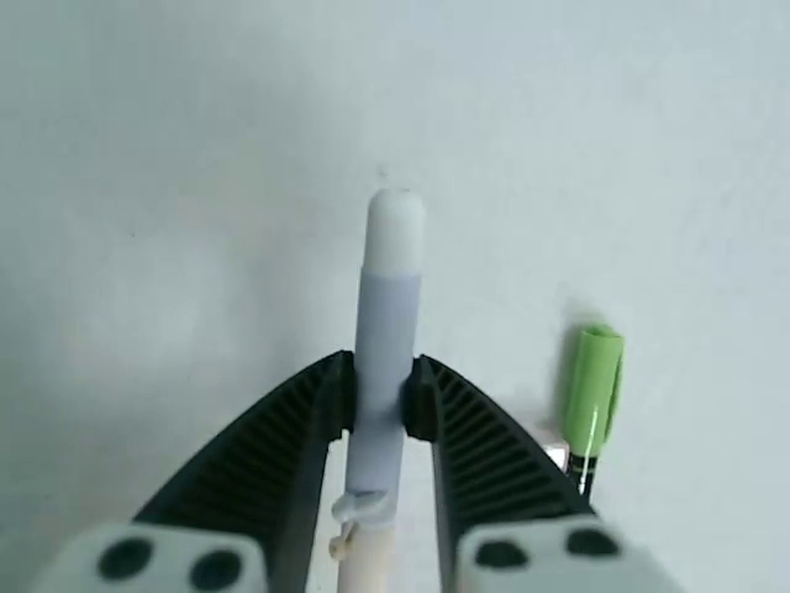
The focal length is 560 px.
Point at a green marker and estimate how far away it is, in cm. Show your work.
Pixel: (595, 384)
Endpoints: (567, 406), (612, 415)
Apparent size = sqrt((612 - 567)^2 + (415 - 406)^2) = 46 px
Real size ≈ 1.5 cm
Distance from the camera = focal length * real size / apparent size = 560 * 1.5 / 46 = 18.3 cm
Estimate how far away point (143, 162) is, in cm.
17.5
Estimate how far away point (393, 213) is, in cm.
12.5
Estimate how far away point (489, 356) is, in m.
0.190
